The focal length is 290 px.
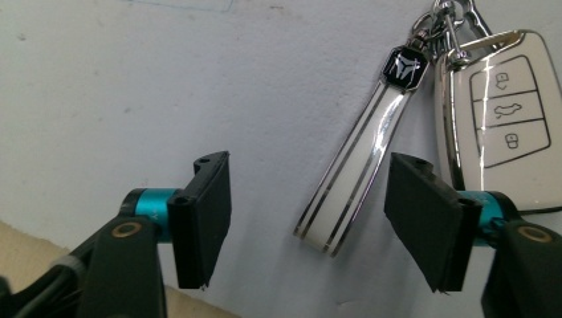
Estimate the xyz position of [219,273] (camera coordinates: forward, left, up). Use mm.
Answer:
(131, 28, -52)

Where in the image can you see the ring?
(447, 20)

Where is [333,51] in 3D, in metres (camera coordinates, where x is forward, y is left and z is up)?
(0.135, -0.025, 0.051)

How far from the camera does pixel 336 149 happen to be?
129mm

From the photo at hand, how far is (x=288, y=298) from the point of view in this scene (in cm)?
12.3

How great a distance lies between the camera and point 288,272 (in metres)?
0.125

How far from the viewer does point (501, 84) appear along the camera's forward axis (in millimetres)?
103

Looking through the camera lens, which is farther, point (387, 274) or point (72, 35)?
point (72, 35)

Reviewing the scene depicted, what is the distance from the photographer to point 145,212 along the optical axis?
0.257 feet

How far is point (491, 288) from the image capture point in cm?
6.7

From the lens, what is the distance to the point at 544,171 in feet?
0.322

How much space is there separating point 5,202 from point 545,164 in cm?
25.3

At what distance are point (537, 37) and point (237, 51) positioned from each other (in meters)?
0.122

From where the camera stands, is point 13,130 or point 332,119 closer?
point 332,119

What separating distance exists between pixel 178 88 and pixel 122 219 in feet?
0.310

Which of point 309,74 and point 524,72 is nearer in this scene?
point 524,72

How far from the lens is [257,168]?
134 mm
